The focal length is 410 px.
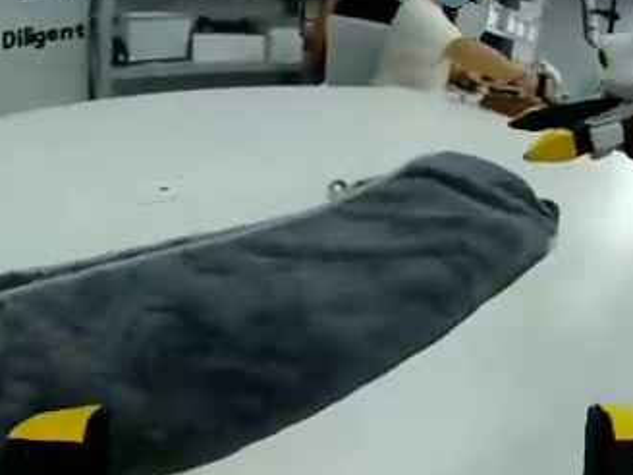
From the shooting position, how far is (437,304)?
0.26m

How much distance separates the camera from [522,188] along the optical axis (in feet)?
1.27

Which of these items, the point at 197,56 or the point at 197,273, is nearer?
the point at 197,273

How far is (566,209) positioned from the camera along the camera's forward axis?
47.5 centimetres

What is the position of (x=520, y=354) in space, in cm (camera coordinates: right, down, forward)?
(12.9, 7.5, 23.0)

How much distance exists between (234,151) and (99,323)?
0.36 metres

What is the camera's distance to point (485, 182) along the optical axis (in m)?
0.38

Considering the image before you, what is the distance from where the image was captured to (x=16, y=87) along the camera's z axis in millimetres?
1814

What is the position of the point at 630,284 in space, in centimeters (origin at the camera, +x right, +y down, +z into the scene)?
(30.8, 4.8, 31.5)

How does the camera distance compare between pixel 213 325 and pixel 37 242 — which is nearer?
pixel 213 325

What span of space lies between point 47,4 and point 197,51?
102.8 centimetres

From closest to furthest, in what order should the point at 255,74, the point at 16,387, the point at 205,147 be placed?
the point at 16,387
the point at 205,147
the point at 255,74

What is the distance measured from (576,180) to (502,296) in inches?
18.87

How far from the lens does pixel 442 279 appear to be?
288 mm

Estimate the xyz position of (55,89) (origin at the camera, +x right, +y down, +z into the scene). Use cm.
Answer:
(-159.6, -87.6, 198.8)

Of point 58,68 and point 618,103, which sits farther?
point 58,68

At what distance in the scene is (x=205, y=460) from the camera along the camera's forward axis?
0.504ft

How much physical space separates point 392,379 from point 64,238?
27.6 centimetres

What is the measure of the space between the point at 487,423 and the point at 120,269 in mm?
245

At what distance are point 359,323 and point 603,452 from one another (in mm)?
175

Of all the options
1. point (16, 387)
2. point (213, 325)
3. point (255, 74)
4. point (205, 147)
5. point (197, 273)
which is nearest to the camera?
point (16, 387)

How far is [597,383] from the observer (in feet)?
0.67

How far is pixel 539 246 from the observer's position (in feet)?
1.15
